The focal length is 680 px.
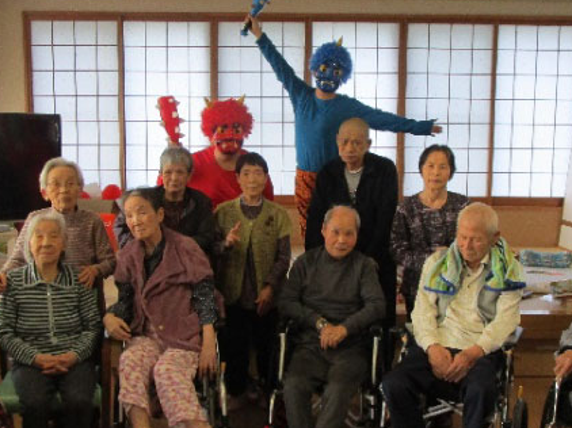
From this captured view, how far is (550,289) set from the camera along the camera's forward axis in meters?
3.47

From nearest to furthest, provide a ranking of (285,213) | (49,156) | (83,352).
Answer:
(83,352)
(285,213)
(49,156)

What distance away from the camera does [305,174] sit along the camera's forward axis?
3.36 m

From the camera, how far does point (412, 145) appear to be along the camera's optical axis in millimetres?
6853

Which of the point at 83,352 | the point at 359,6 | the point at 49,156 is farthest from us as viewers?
the point at 359,6

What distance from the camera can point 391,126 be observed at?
11.4ft

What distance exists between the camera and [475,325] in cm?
241

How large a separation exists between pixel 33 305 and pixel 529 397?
92.8 inches

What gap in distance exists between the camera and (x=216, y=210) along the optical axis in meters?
2.96

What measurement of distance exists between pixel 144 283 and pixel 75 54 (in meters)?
4.77

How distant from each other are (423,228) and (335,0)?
4298 millimetres

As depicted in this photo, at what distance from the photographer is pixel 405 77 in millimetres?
6747

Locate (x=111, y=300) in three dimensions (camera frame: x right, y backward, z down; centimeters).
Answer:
(-82, -321, 41)

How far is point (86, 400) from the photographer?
232 cm

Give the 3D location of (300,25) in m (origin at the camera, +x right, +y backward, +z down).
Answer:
(0.14, -6.62, -1.82)

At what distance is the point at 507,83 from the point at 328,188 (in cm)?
453

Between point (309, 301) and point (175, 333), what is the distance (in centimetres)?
53

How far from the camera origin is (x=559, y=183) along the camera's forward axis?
6936 mm

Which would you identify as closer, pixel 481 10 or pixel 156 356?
pixel 156 356

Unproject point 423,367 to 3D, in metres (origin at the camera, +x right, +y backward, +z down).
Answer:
(0.48, -2.34, 0.53)

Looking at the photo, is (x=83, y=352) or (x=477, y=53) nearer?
(x=83, y=352)

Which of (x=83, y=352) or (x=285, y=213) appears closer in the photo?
(x=83, y=352)

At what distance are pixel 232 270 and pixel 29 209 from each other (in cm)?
174
